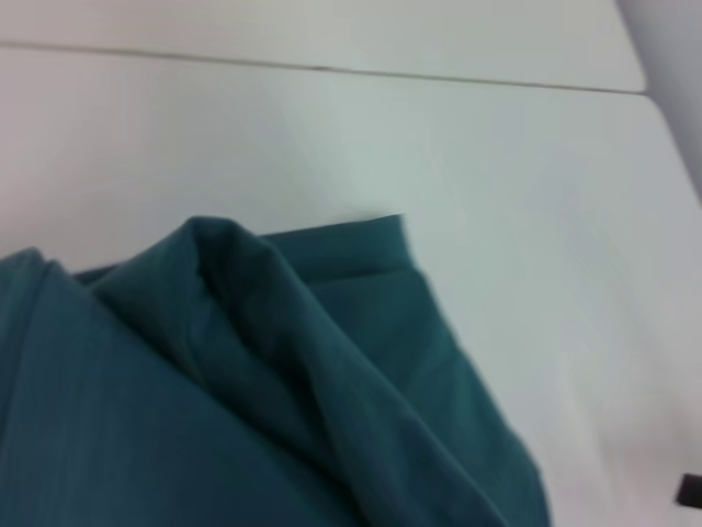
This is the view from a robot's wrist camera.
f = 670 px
Which is farther away in this picture, the point at (x=654, y=363) or the shirt at (x=221, y=384)? Answer: The point at (x=654, y=363).
I want to know how far the shirt at (x=221, y=384) is from the point at (x=17, y=187). In cm, please. Answer: 13.4cm.
Given 110cm, is the point at (x=587, y=479) nearer the camera than that? Answer: Yes.
From the camera's point of view, which is nearer: the point at (x=17, y=187) or the point at (x=297, y=202)? Answer: The point at (x=17, y=187).
quick check: the point at (x=613, y=264) or the point at (x=351, y=419) closer to cam? Answer: The point at (x=351, y=419).
